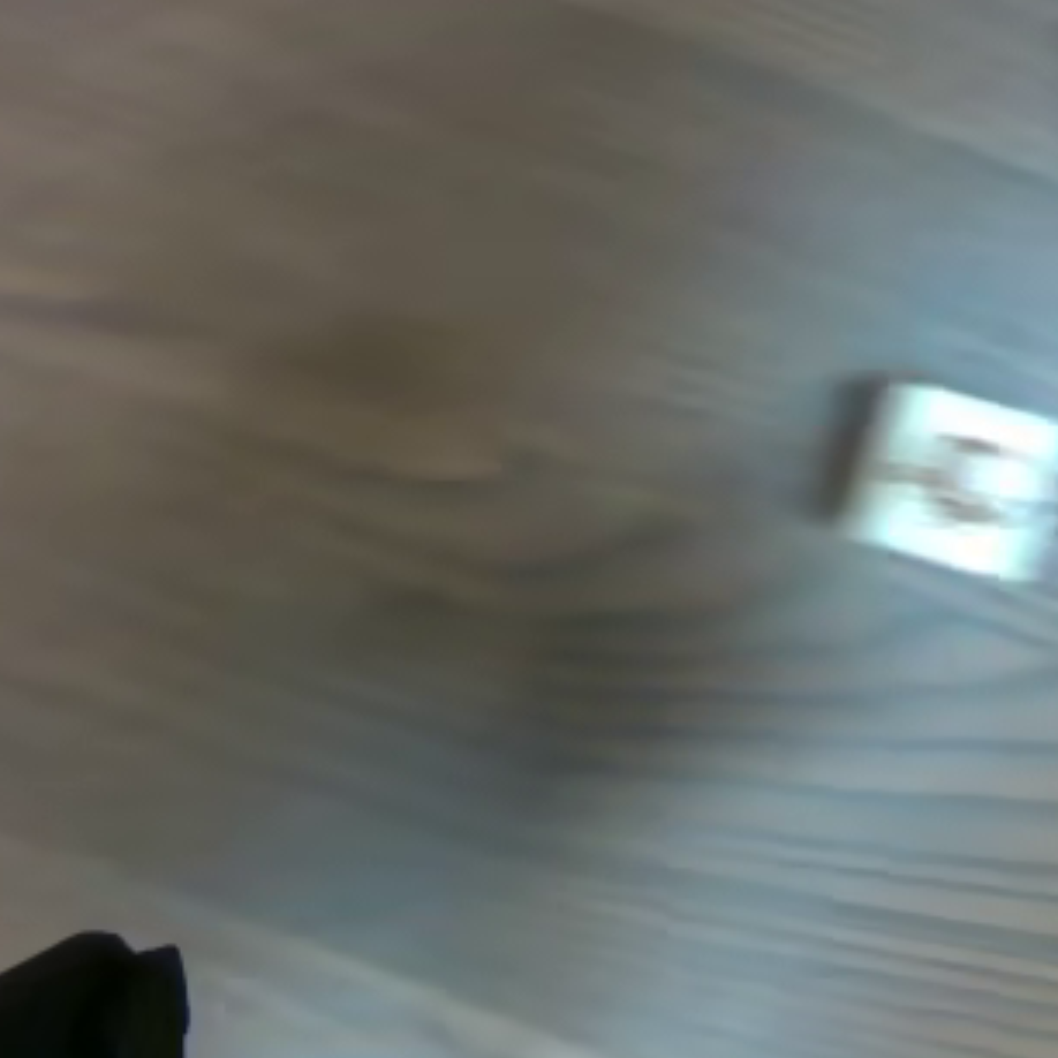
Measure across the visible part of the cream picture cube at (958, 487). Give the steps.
Actual size ≈ 3.1 cm
Edge pixels: (936, 560), (985, 402)
Size in pixels = √((985 − 936)² + (560 − 402)²) = 165 px
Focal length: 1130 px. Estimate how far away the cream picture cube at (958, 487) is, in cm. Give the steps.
Depth = focal length × actual size / size in pixels = 1130 × 3.1 / 165 = 21.2 cm
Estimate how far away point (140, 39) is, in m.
0.222
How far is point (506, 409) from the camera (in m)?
0.235
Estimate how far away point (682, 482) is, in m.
0.239
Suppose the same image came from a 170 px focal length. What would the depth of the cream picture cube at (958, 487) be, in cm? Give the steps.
Depth = focal length × actual size / size in pixels = 170 × 3.1 / 165 = 3.2 cm
